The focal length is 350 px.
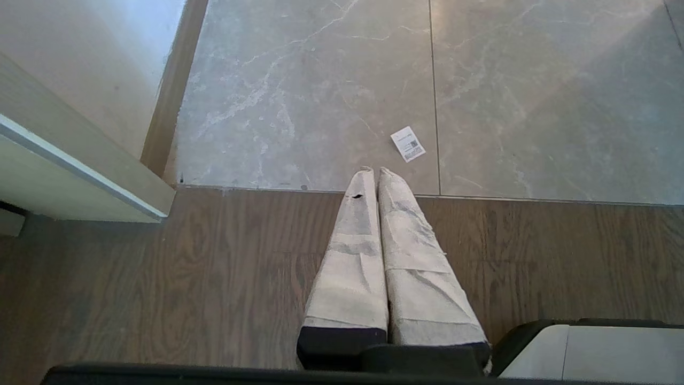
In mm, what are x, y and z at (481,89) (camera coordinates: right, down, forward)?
(340, -268, 830)

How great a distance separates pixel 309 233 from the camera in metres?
0.710

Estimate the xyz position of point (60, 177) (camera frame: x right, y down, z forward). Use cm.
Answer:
(-42.2, -3.5, 52.2)

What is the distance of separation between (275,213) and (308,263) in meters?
0.128

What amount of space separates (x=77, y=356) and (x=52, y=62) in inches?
19.88

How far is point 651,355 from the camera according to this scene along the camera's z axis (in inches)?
15.35

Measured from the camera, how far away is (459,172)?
0.753 metres

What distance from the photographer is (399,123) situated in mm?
802

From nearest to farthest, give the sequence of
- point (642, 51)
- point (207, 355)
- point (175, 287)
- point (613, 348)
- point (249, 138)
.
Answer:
1. point (613, 348)
2. point (207, 355)
3. point (175, 287)
4. point (249, 138)
5. point (642, 51)

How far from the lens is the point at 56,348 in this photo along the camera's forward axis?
2.112ft

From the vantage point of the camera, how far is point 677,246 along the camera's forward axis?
2.249 feet

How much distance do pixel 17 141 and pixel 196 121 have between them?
0.414 meters

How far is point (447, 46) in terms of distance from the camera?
880mm

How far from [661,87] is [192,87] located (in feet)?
3.711

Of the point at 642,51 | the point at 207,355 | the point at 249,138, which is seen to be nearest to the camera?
the point at 207,355

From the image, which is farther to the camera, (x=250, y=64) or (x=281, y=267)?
(x=250, y=64)

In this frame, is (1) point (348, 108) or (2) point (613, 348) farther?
(1) point (348, 108)

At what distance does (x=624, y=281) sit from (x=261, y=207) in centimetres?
73.5

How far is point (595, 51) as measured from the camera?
86.2cm

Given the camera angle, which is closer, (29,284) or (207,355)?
(207,355)

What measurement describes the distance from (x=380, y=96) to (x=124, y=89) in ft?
1.753

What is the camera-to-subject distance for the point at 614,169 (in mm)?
745

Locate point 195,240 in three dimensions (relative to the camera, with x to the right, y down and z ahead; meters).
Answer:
(-0.293, 0.081, 0.707)
